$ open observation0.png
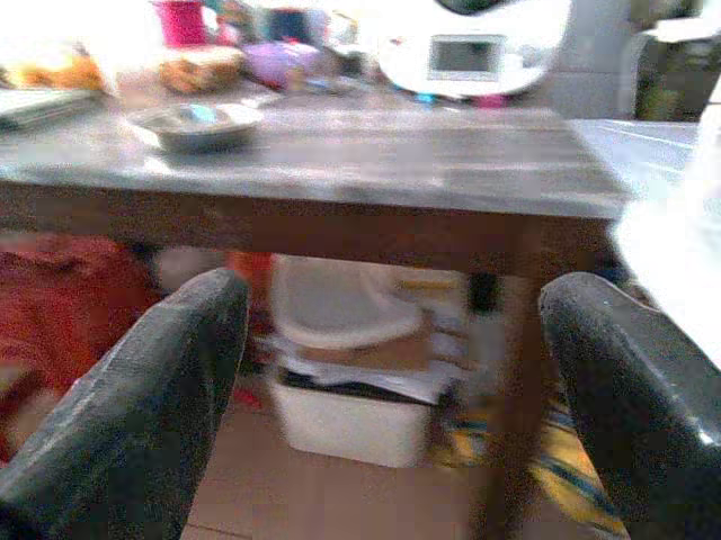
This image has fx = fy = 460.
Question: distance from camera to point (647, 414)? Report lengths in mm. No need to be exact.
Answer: 65 mm

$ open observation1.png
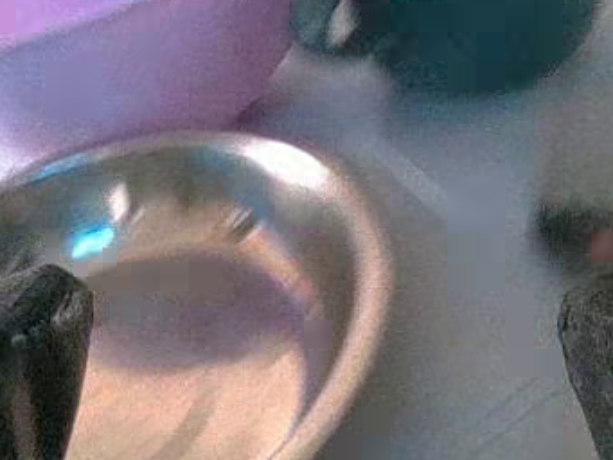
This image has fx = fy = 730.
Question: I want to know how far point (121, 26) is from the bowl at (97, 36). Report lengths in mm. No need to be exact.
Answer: 7 mm

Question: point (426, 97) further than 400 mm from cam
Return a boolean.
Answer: False

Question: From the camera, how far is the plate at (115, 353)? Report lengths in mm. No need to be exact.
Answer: 175 mm

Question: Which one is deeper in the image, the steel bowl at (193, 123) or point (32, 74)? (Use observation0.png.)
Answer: Point (32, 74)

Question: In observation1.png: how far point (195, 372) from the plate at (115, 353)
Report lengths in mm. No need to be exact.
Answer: 25 mm

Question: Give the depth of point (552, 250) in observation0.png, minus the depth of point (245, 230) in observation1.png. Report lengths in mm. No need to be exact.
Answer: 216 mm

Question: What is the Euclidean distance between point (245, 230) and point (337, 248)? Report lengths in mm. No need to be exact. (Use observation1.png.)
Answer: 36 mm

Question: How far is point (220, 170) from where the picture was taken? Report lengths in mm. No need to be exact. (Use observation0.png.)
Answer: 444 mm

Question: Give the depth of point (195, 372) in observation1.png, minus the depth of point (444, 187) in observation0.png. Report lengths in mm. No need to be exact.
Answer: -238 mm

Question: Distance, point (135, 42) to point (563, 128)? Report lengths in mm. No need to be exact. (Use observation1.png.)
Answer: 115 mm

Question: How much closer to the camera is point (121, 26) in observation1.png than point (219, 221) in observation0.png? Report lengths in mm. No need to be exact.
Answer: 272 mm

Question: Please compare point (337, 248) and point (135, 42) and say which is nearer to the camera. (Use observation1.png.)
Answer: Point (337, 248)

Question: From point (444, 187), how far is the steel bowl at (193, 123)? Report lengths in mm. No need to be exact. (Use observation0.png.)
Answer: 315 mm

